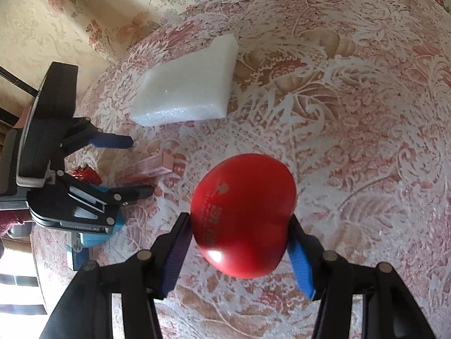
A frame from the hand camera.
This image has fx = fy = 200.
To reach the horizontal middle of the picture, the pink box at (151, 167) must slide right.
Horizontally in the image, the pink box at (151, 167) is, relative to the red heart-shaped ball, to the left.
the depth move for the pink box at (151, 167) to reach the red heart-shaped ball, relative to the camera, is closer
